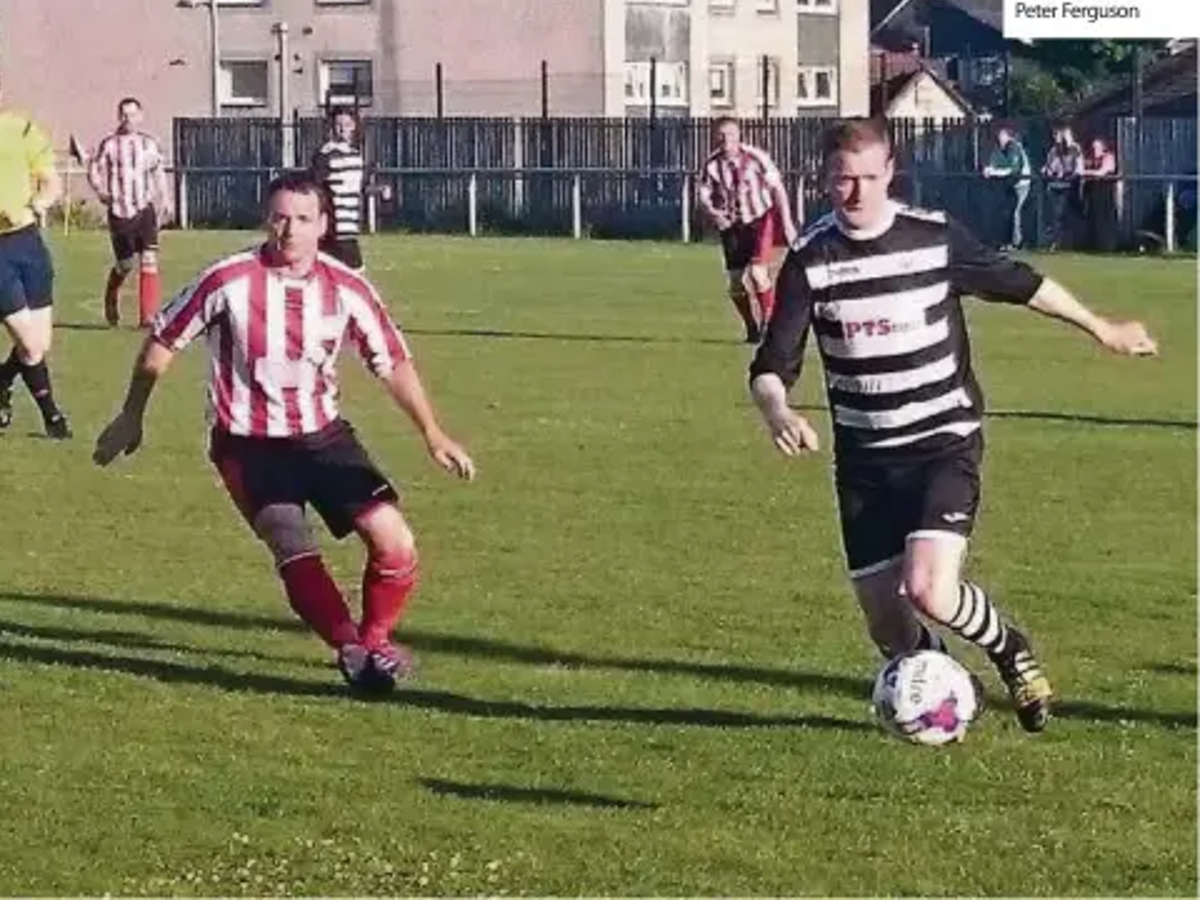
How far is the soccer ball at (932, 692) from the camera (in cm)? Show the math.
Edge pixels: (872, 698), (979, 698)
True size ≈ 28.4 cm
Size in the image = 979 − 872 = 107 px
Focal length ≈ 3220 px
Depth = focal length × true size ÷ size in the image = 3220 × 28.4 ÷ 107 = 854.7 cm
